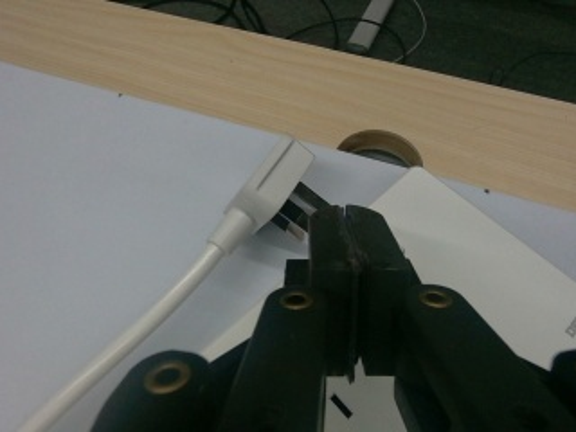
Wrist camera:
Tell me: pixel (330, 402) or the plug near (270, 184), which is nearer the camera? Pixel (330, 402) is closer.
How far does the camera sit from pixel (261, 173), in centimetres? The depth is 14.5 cm.
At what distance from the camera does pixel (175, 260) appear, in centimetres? The depth is 17.1 cm.
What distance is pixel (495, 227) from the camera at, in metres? Approximately 0.139 m.
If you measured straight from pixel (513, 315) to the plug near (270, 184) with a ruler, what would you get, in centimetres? Just about 9.4 cm.
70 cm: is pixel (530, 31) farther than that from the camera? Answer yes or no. yes
